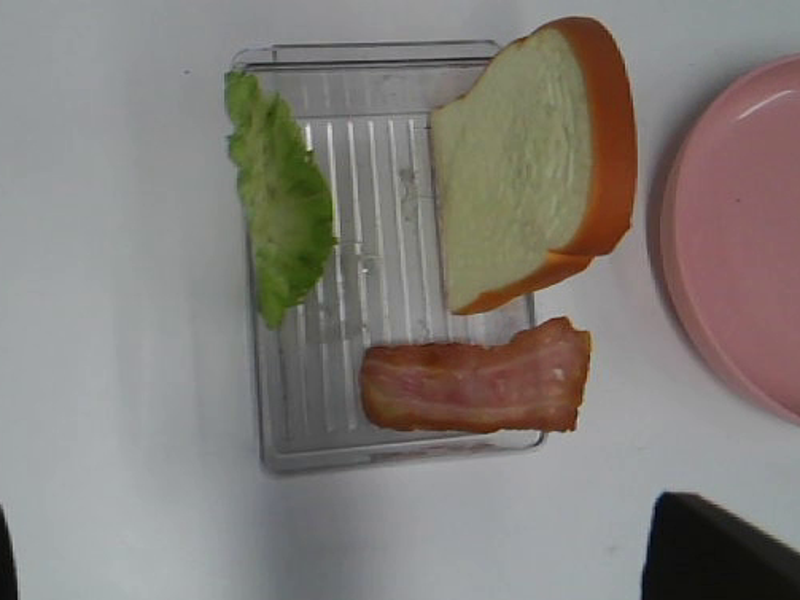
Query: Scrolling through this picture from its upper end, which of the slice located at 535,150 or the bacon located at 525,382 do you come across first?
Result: the slice
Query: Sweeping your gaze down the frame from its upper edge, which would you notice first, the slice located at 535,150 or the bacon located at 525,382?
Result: the slice
